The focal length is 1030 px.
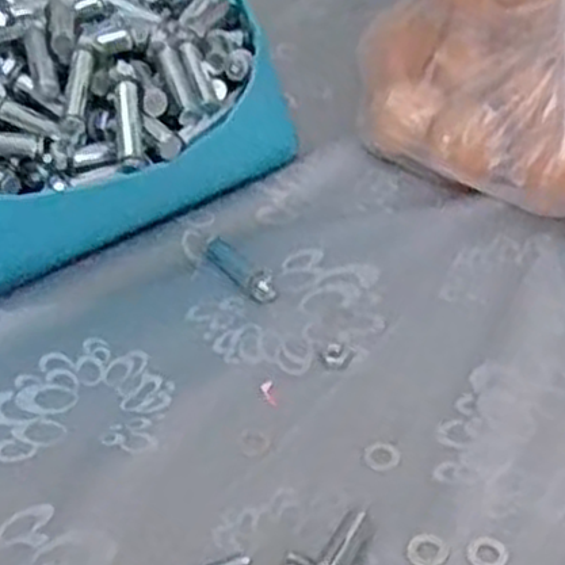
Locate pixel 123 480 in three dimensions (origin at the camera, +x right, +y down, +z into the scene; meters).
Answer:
(-0.069, 0.086, 0.446)

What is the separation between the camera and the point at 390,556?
1.352 ft

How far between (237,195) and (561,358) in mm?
210

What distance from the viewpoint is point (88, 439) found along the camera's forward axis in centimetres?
46.3

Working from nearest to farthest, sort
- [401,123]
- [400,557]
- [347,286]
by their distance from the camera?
[400,557] → [347,286] → [401,123]

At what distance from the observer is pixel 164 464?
45.2 centimetres

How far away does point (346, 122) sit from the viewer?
2.176 ft

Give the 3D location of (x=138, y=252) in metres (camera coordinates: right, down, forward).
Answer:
(-0.079, -0.016, 0.564)

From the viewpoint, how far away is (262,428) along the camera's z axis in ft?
1.533

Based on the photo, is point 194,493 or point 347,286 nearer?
point 194,493

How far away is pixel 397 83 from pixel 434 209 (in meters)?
0.080

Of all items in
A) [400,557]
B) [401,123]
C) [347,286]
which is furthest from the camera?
[401,123]

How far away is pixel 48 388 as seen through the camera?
493mm

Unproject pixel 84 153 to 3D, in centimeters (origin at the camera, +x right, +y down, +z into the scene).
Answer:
(-9.6, -6.2, 50.4)

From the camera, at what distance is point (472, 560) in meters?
0.412

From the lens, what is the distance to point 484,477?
44.3 centimetres

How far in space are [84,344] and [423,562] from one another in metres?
0.203

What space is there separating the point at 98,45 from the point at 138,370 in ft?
0.529

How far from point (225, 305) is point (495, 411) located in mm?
148

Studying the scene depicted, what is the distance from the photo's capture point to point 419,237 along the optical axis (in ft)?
1.894

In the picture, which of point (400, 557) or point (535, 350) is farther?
point (535, 350)

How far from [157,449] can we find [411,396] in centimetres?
11.9

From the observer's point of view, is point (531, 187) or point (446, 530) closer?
point (446, 530)
